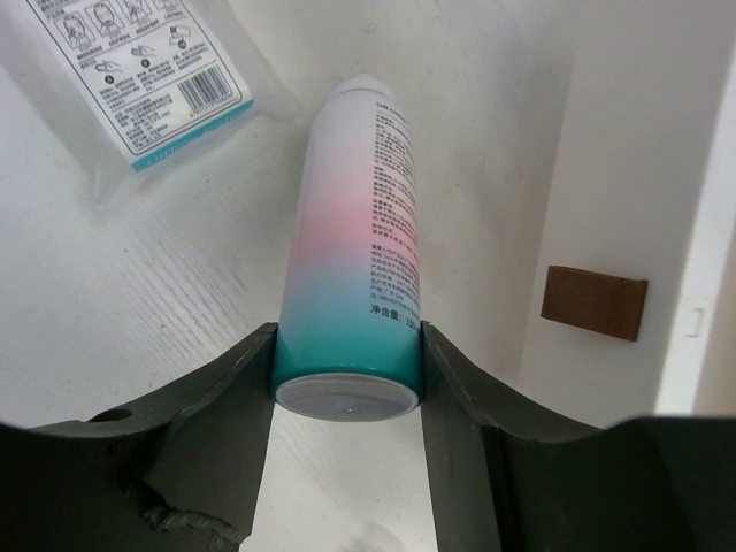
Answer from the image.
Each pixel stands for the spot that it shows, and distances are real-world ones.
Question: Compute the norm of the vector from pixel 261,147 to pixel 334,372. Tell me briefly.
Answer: About 16.6 centimeters.

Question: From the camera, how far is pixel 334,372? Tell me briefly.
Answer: It's 11.2 centimeters away.

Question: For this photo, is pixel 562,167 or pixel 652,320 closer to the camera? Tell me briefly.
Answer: That's pixel 652,320.

